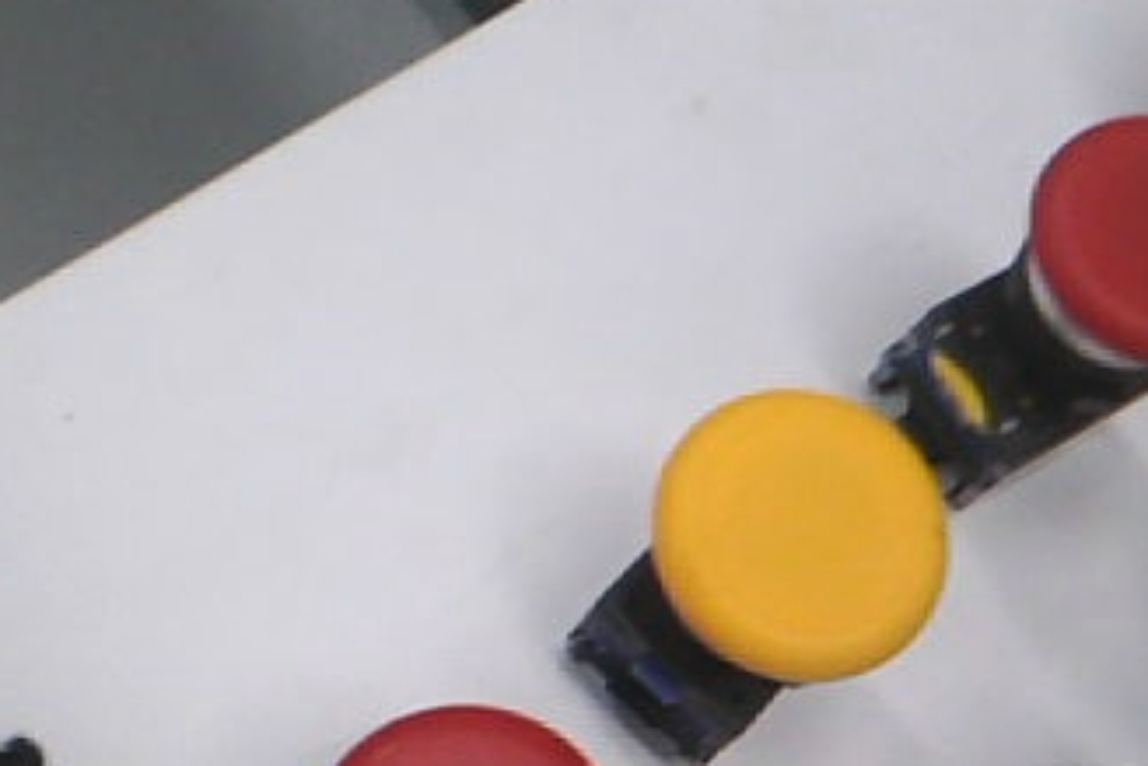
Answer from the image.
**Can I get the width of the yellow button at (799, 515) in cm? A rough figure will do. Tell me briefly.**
I'd put it at 4 centimeters.

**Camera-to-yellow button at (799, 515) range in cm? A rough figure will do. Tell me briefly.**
Depth: 21 centimeters.

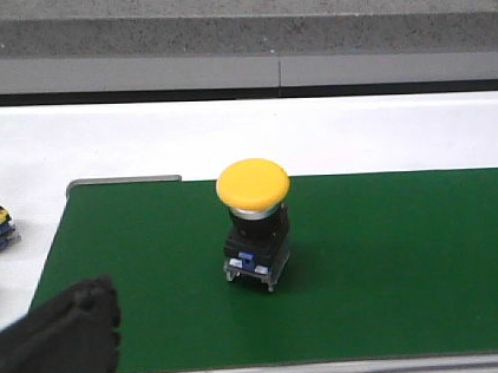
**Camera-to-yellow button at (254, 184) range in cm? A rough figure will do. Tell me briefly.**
Depth: 30 centimeters.

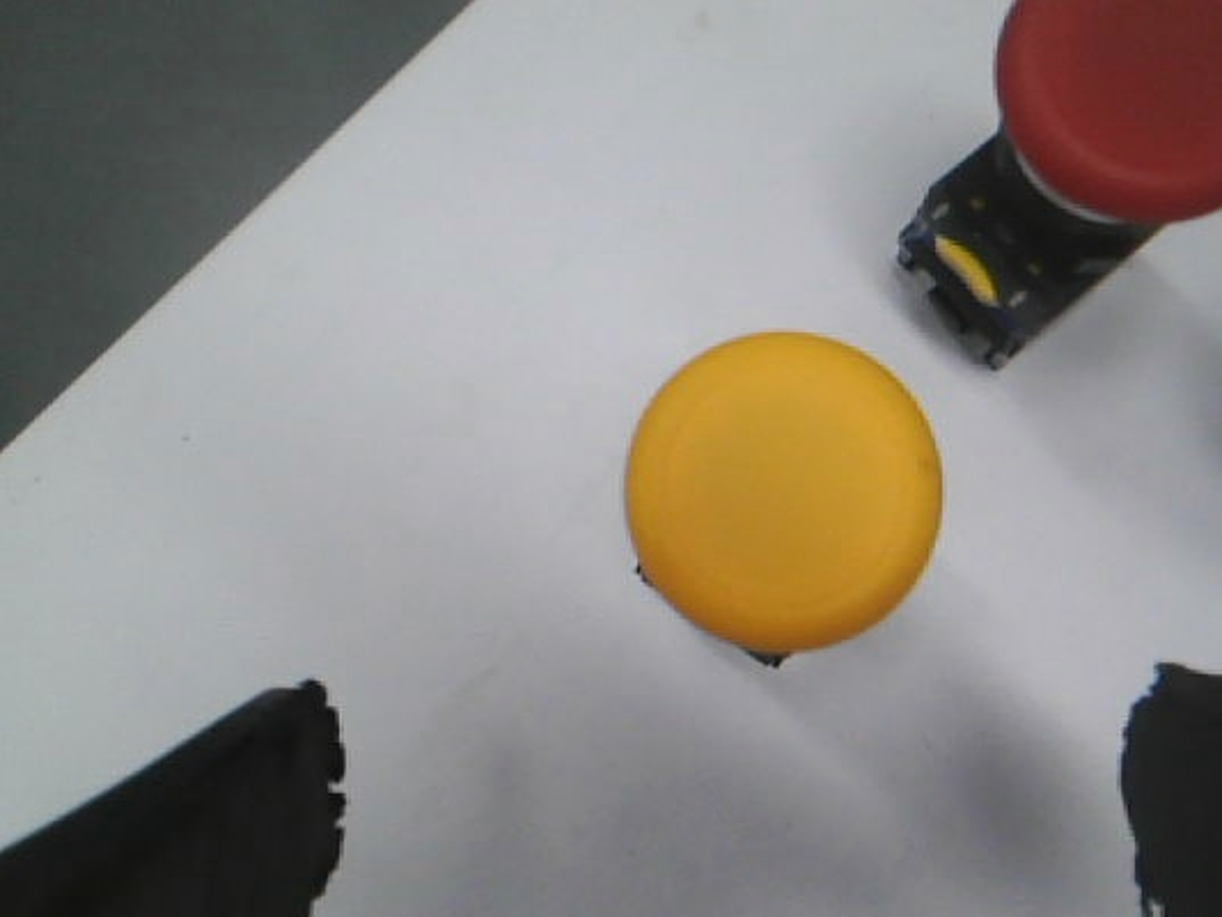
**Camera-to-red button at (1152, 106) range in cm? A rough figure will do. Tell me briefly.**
Depth: 14 centimeters.

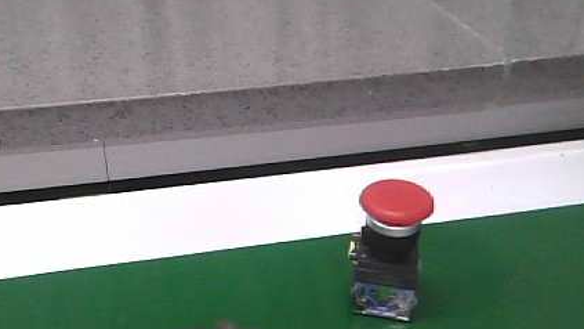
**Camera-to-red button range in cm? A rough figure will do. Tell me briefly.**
Depth: 37 centimeters.

